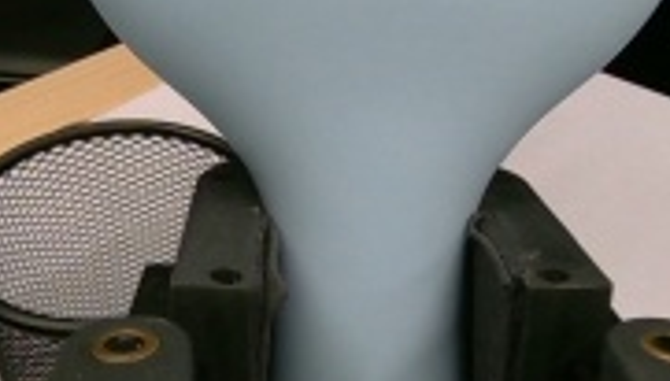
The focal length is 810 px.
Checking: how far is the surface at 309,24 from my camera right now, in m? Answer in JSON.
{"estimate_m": 0.088}
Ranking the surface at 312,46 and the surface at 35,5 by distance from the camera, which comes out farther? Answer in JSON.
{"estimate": "surface at 35,5"}
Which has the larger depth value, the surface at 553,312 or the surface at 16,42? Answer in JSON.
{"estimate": "surface at 16,42"}
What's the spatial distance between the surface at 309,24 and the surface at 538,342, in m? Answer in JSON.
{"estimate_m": 0.042}
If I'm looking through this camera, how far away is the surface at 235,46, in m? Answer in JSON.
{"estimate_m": 0.091}
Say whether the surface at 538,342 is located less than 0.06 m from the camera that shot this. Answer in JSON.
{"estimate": false}
